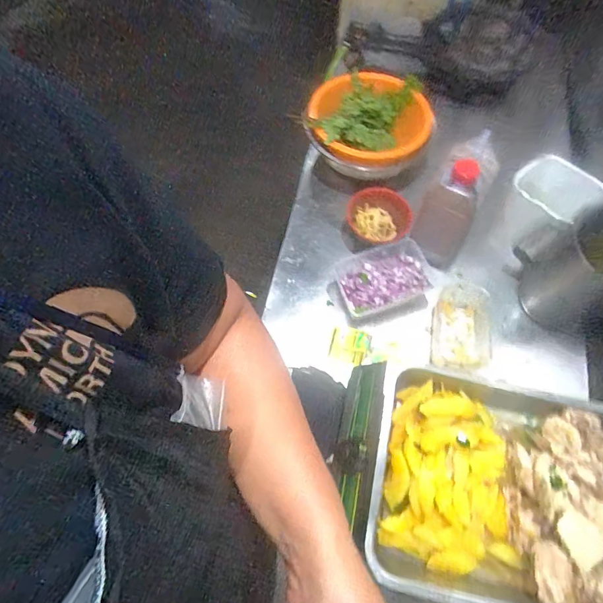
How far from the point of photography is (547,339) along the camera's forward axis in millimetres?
751

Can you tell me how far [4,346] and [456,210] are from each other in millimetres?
644

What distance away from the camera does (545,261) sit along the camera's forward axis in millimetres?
716

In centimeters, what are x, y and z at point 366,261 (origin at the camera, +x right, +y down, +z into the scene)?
(12.5, -7.7, 76.0)

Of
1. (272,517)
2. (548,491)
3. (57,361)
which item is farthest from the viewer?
(548,491)

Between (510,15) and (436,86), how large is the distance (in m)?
0.226

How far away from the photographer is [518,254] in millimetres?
747

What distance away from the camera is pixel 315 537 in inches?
11.22

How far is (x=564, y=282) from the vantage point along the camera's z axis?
27.85 inches

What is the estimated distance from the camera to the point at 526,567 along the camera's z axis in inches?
18.32

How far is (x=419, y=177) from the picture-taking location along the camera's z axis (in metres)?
0.814

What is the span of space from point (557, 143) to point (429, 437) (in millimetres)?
766

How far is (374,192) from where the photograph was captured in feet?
2.632

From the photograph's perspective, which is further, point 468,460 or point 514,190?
point 514,190

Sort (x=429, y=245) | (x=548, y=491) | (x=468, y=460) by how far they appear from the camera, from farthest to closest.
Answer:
(x=429, y=245) → (x=468, y=460) → (x=548, y=491)

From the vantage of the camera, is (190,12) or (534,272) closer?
(190,12)

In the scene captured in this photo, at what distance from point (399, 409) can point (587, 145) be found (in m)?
0.775

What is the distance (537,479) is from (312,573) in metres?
0.323

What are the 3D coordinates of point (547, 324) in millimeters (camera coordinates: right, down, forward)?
(470, 43, 754)

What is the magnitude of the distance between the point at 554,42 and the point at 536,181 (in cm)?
38.6

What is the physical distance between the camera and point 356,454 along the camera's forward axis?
0.572 m

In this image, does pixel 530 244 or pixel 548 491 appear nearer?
pixel 548 491

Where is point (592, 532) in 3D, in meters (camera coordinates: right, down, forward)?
(0.330, 0.262, 0.448)
